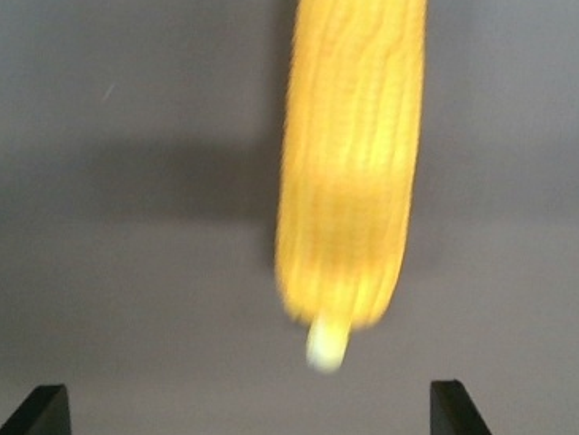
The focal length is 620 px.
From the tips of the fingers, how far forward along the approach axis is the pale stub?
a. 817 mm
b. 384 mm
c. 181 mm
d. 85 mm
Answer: d.
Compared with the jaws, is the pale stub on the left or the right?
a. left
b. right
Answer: b.
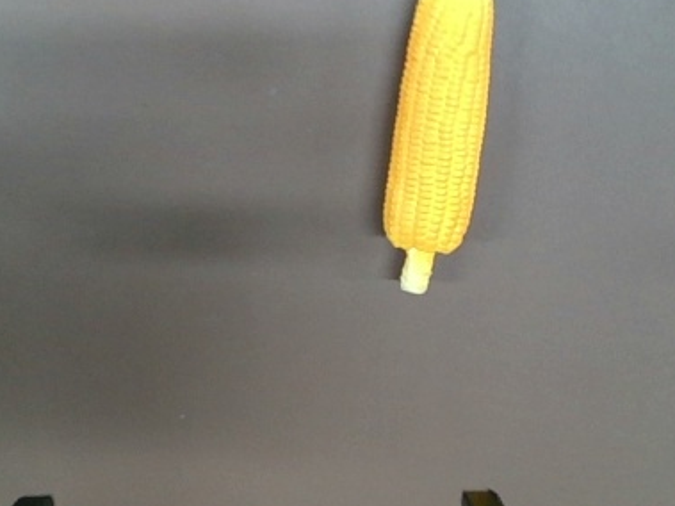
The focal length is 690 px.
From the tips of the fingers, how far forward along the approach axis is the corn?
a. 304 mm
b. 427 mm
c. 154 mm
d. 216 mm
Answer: d.
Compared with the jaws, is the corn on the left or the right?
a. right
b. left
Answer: a.
